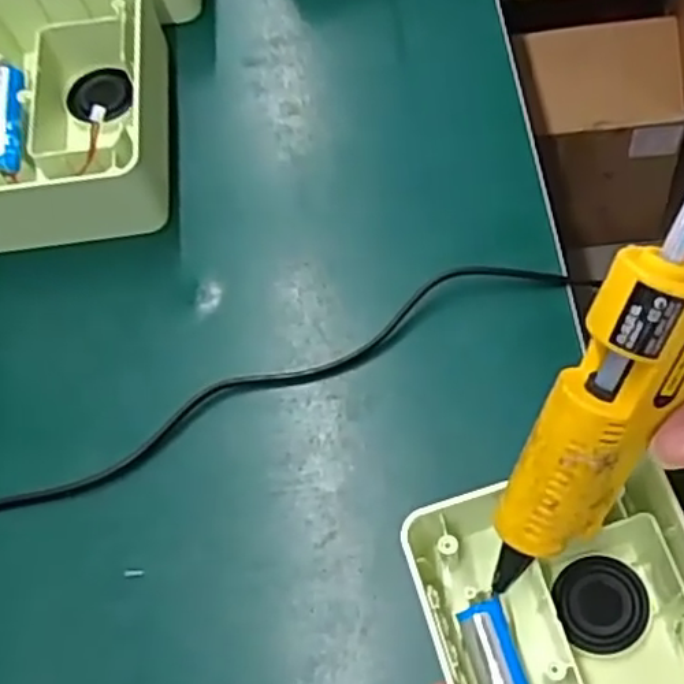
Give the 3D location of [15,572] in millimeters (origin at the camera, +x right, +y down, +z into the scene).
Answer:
(-141, 101, 381)

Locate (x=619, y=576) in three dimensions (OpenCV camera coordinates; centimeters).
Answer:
(11.4, 9.6, 33.3)

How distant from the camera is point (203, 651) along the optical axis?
35.4cm

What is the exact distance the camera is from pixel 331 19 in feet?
1.72

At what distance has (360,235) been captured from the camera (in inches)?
17.63

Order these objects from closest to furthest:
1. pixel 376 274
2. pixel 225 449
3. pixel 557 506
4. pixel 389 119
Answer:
pixel 557 506 < pixel 225 449 < pixel 376 274 < pixel 389 119

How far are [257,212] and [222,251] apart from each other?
0.03 metres

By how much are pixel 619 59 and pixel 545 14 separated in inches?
4.33

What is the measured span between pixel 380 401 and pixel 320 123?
17.3 cm

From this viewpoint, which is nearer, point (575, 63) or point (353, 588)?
point (353, 588)

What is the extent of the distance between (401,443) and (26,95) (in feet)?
0.88

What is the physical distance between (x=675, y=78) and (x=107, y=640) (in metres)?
0.94

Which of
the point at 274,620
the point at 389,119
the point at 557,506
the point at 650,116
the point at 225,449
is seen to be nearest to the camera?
the point at 557,506

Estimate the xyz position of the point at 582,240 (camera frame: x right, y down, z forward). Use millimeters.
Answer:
(359, -152, 1249)

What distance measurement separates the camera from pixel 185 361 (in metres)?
0.42

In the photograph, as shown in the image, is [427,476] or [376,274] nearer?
[427,476]

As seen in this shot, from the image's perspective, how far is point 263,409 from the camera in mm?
403

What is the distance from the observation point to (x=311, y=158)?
473 millimetres

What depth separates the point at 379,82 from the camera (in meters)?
0.50

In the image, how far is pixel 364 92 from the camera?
495mm

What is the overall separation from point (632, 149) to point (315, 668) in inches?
35.62

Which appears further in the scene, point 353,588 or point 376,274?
point 376,274

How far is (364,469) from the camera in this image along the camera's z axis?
1.252 ft
